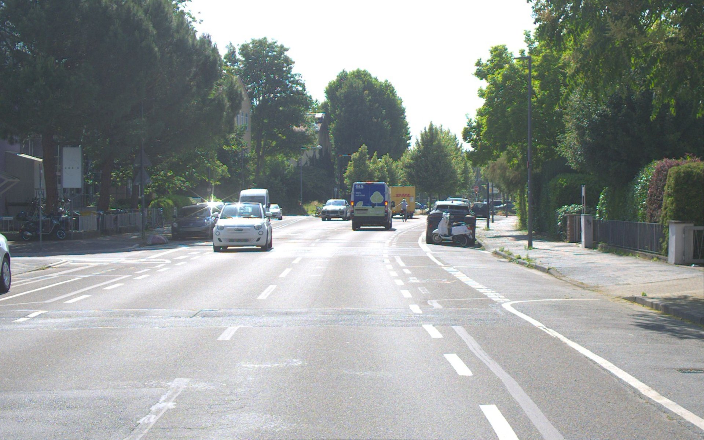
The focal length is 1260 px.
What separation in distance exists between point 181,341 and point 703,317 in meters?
7.16

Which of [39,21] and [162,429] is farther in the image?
[39,21]

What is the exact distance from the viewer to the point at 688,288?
74.3ft

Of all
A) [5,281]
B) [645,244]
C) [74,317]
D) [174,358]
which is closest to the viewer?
[174,358]

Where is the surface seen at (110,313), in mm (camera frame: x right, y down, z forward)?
(-3150, 1282, 16560)

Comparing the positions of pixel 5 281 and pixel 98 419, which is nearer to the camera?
pixel 98 419

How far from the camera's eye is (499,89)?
175 feet

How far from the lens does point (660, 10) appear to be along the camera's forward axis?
19.5 meters

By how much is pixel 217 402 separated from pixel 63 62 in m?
38.9

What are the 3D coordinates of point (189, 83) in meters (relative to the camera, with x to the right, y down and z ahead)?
(-6.82, -5.56, 53.28)

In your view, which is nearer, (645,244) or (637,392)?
(637,392)

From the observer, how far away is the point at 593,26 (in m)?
18.4

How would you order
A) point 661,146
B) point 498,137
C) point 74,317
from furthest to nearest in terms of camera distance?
point 498,137 > point 661,146 > point 74,317

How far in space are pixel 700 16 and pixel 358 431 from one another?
1194 cm

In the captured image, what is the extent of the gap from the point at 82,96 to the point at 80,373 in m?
37.2

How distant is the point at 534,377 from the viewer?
10.7 metres

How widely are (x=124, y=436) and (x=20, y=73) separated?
40599 mm

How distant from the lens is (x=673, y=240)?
1172 inches

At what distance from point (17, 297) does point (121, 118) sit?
98.7 feet

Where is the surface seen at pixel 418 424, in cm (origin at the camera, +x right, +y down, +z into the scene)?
(46, 139, 841)

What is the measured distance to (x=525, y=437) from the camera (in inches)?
313

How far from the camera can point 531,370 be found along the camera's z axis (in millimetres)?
11132

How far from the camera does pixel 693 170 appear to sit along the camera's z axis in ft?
103
